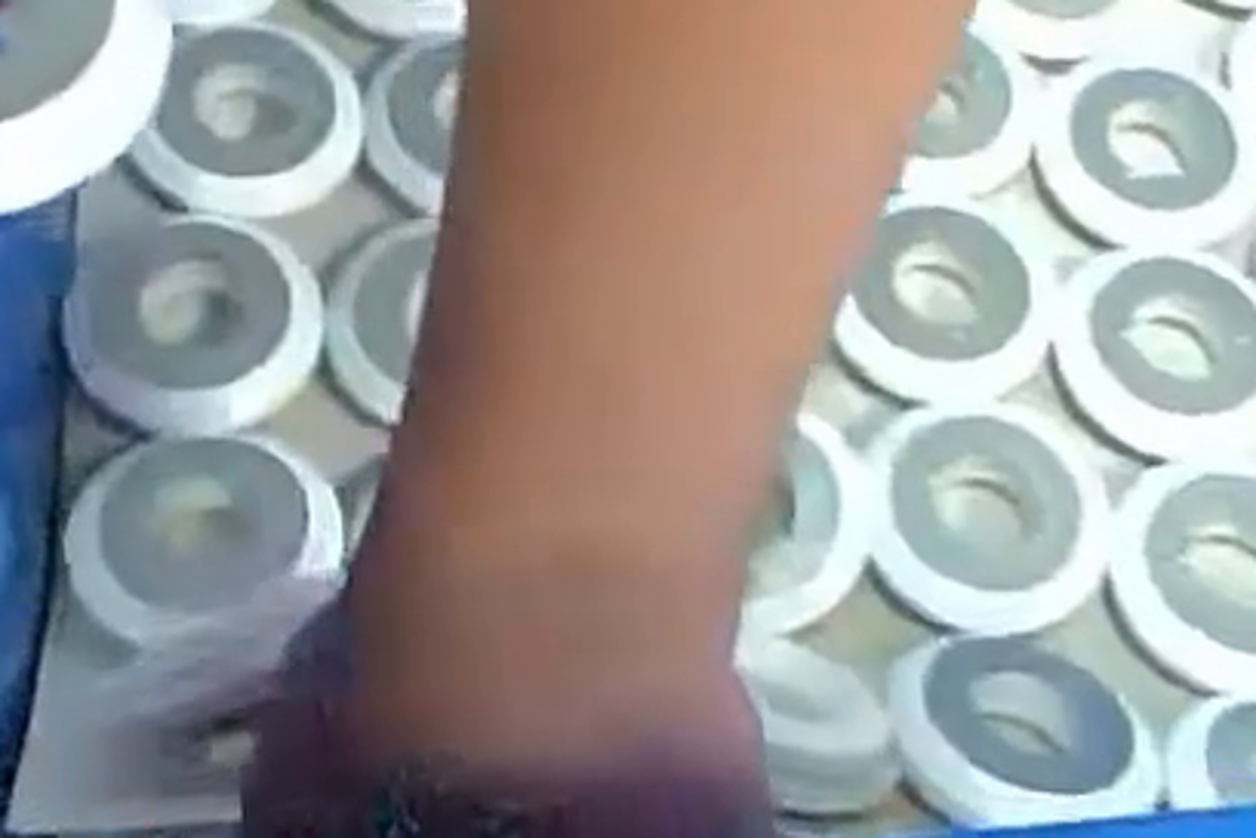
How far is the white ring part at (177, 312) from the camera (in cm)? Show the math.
Opposite edges: (65, 325), (322, 325)
Physical span ≈ 6.0 cm
Apparent span = 322 - 65 = 257 px
Focal length ≈ 1940 px
Distance from the camera = focal length × physical span / apparent span = 1940 × 6.0 / 257 = 45.3 cm
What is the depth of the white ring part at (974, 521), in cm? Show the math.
Opposite edges: (872, 522), (1107, 522)
Physical span ≈ 5.5 cm
Apparent span = 1107 - 872 = 235 px
Distance from the camera = focal length × physical span / apparent span = 1940 × 5.5 / 235 = 45.4 cm
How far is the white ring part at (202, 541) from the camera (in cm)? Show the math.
Opposite edges: (65, 592), (335, 491)
Physical span ≈ 6.2 cm
Apparent span = √((335 - 65)² + (592 - 491)²) = 288 px
Distance from the camera = focal length × physical span / apparent span = 1940 × 6.2 / 288 = 41.8 cm
